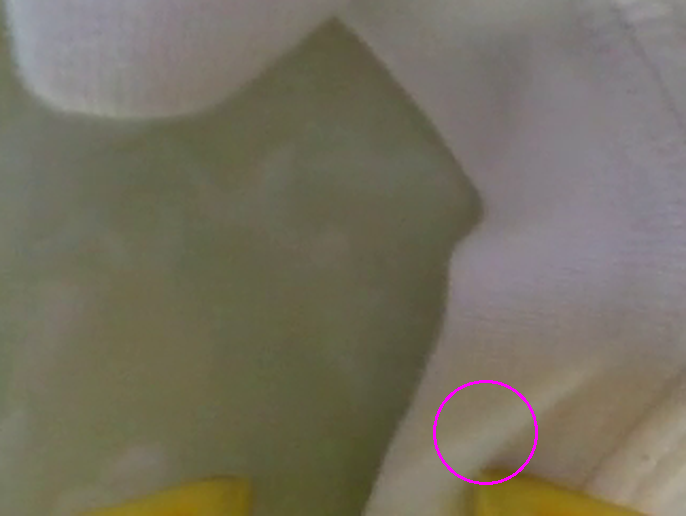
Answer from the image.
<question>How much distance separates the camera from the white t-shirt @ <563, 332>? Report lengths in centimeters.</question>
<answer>8.5</answer>
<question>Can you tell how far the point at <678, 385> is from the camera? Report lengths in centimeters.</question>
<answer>8.7</answer>
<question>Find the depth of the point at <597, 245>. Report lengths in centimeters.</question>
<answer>8.3</answer>
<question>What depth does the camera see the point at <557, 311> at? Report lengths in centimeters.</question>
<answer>8.5</answer>
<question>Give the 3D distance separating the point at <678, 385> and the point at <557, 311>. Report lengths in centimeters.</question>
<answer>1.5</answer>
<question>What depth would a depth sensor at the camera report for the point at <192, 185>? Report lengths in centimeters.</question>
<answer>8.2</answer>
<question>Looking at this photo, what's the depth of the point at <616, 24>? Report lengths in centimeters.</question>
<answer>7.7</answer>
